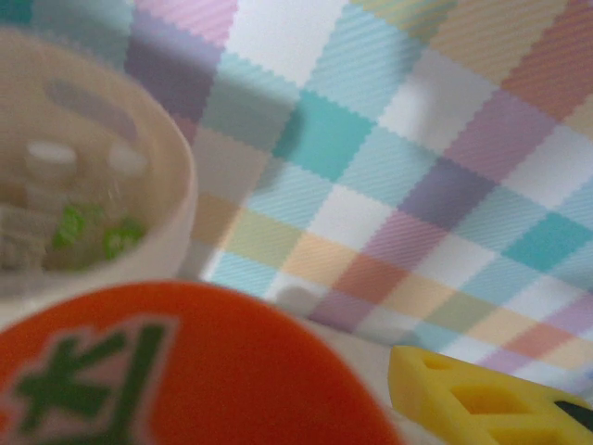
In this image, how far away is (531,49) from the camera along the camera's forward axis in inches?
13.39

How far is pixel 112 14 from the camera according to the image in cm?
33.9

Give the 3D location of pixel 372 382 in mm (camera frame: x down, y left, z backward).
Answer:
(251, -129, -572)

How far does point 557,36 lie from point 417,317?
0.43 m

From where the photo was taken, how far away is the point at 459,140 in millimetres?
404

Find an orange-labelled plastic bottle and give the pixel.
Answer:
(185,371)

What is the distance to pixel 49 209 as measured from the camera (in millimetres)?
340

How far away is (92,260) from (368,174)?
0.31 meters

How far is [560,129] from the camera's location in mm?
389

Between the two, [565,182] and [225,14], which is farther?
[565,182]

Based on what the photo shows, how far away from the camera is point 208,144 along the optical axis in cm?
42.1

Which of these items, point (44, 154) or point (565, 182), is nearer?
point (44, 154)

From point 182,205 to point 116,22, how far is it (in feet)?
0.75

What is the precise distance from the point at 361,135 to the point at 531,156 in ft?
0.64

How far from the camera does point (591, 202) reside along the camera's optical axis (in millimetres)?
447

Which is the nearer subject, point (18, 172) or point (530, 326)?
point (18, 172)

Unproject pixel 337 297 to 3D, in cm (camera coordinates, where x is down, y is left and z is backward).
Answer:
(11.8, -7.5, -58.3)

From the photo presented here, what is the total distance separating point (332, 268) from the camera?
1.778 ft
